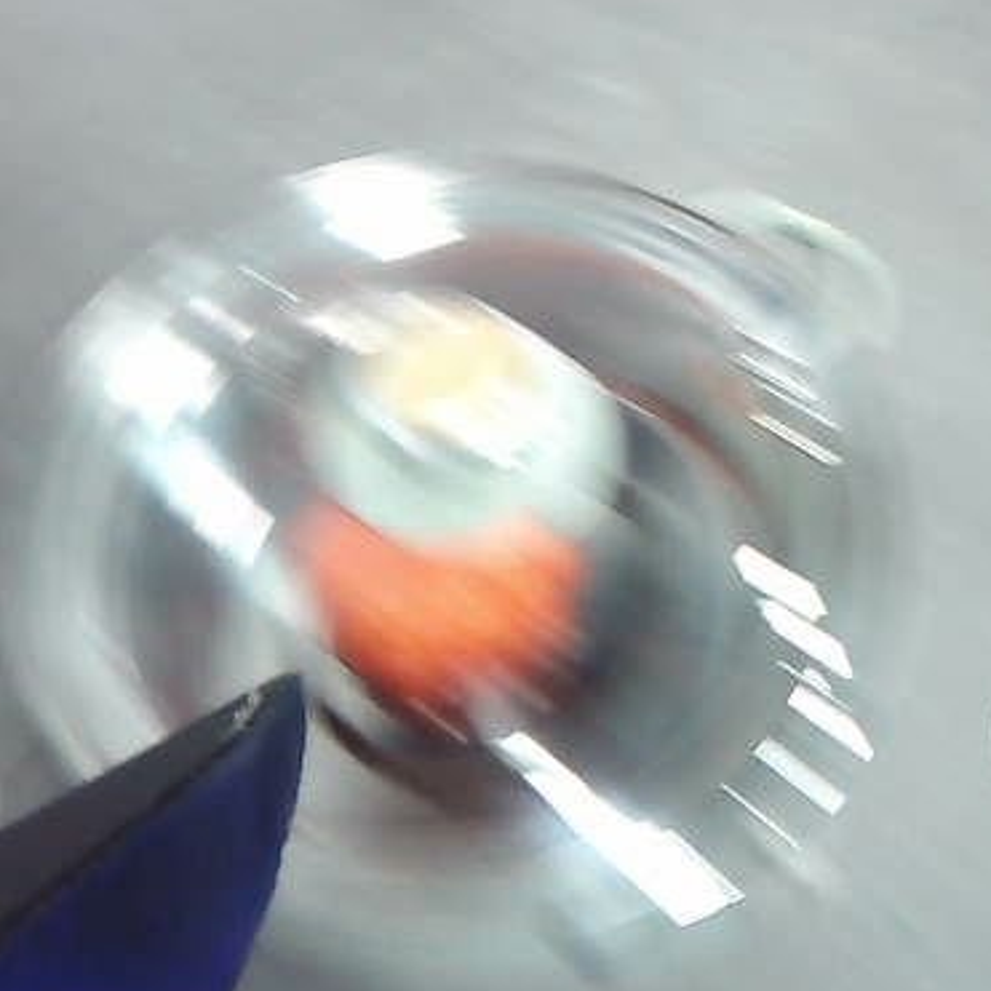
- Under 150 mm from my fingertips to the lid at (188, 383)? (Y/N)
- N
